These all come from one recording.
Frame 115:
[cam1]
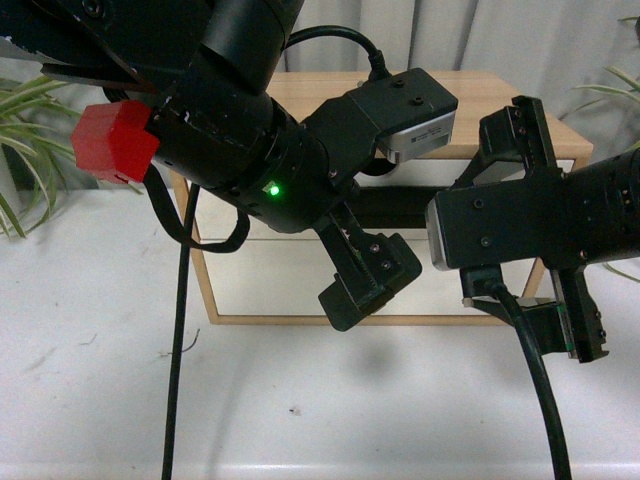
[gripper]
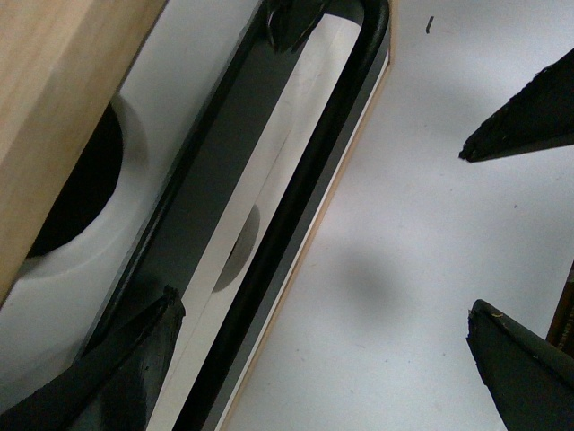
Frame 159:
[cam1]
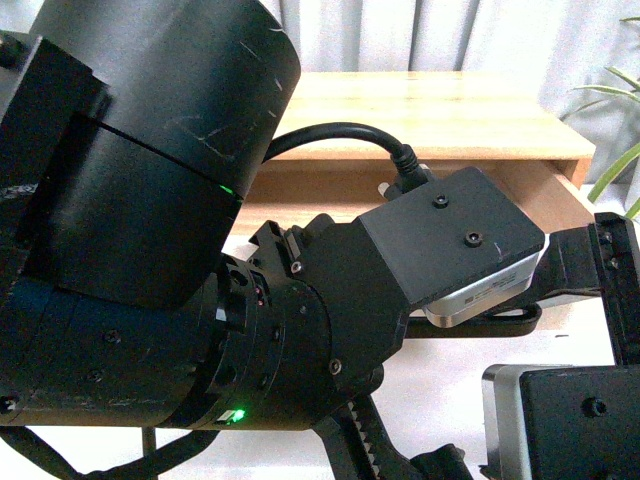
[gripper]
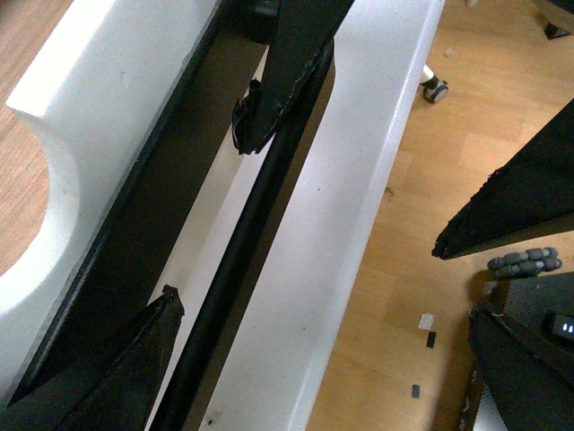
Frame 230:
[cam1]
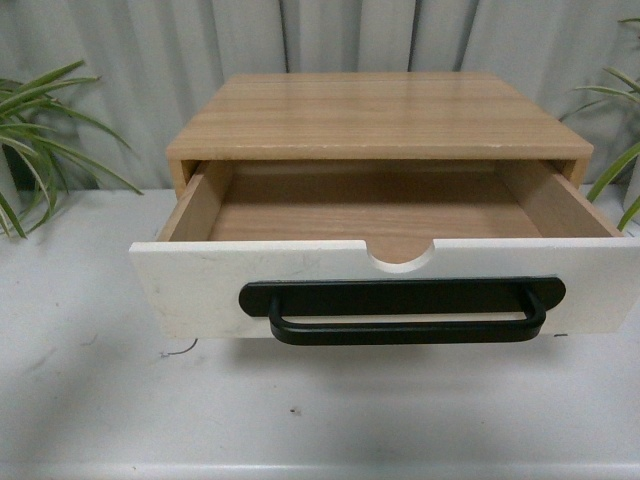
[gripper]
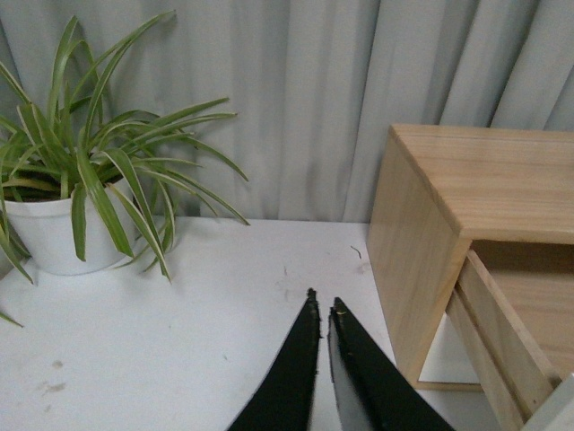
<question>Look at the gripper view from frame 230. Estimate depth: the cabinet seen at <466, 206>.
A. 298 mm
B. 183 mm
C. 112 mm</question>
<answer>A.</answer>
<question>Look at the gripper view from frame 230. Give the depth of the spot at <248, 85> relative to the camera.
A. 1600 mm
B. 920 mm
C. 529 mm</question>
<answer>C.</answer>
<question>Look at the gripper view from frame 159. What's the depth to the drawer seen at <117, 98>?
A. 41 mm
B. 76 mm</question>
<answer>B.</answer>
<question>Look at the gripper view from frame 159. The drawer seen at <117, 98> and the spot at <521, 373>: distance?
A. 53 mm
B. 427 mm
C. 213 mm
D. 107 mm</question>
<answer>D.</answer>
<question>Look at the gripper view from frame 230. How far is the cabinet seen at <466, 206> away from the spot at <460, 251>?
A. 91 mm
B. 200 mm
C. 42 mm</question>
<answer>C.</answer>
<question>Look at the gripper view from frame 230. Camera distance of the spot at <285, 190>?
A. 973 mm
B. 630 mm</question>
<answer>B.</answer>
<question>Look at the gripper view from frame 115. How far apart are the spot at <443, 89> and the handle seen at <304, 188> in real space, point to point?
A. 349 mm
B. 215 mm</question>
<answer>B.</answer>
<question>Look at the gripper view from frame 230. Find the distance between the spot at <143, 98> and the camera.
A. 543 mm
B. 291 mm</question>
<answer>A.</answer>
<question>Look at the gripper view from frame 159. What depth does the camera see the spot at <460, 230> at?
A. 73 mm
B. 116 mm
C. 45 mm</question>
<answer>B.</answer>
